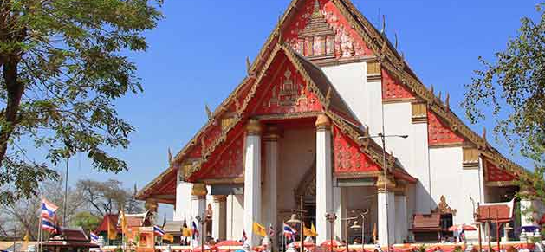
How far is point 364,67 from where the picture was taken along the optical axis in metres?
30.8

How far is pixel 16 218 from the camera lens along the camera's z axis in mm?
61738

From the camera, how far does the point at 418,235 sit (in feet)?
89.3

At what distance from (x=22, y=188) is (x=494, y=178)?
20122mm

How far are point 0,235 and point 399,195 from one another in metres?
52.9

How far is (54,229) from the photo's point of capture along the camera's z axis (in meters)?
22.4

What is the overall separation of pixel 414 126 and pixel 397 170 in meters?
2.80

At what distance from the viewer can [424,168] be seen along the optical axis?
28.0m

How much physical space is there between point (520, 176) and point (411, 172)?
4.44 m

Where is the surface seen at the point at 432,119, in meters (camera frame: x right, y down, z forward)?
(6.30, -0.27, 28.42)

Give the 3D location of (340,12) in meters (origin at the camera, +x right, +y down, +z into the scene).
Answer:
(3.02, -5.00, 31.93)

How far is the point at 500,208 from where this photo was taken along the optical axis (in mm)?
17018

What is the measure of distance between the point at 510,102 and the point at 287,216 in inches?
812

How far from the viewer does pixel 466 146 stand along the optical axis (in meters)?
27.4

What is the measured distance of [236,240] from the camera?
28627 mm

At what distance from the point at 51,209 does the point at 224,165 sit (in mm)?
8196

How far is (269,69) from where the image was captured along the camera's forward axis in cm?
2785

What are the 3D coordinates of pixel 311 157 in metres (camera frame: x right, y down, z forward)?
(1.61, 1.28, 29.97)

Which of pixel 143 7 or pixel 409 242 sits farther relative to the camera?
pixel 409 242

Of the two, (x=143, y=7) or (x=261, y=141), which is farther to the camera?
(x=261, y=141)

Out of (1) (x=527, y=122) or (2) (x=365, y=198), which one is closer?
(1) (x=527, y=122)
